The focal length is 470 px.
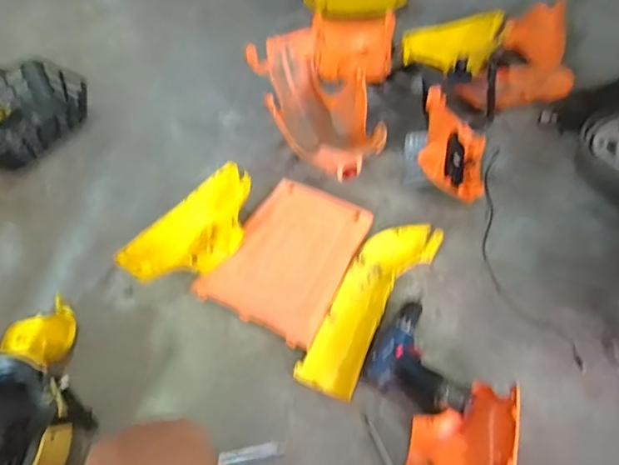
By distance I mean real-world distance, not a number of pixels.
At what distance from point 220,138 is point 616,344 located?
3.273 feet

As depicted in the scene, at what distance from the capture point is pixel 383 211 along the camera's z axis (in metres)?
1.061

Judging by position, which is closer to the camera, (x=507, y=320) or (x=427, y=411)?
(x=427, y=411)

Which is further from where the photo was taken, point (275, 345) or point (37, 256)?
point (37, 256)

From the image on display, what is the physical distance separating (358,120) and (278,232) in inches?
13.26

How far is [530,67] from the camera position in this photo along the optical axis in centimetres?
126.5

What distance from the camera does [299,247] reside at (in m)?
0.980

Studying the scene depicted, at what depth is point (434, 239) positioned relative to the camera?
3.161 feet

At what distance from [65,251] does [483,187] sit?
37.45 inches

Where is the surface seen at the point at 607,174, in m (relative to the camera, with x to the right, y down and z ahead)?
(0.624, -0.121, 0.977)

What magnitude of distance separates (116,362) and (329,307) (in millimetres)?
416

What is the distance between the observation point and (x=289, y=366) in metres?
0.849

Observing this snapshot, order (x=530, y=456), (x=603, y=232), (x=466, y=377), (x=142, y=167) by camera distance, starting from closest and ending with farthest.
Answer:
(x=530, y=456), (x=466, y=377), (x=603, y=232), (x=142, y=167)

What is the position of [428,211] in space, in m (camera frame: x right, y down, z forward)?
(0.268, -0.048, 1.056)

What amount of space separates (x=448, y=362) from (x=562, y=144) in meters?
0.637

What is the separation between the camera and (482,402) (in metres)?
0.793

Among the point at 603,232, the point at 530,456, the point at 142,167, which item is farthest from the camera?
the point at 142,167

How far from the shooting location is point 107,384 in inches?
33.86

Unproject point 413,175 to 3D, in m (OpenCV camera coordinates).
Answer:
(0.244, -0.133, 1.091)

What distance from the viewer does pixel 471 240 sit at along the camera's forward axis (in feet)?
3.262

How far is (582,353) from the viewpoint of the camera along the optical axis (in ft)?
2.784

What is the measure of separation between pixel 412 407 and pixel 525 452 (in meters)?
0.188

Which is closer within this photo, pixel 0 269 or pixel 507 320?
pixel 507 320
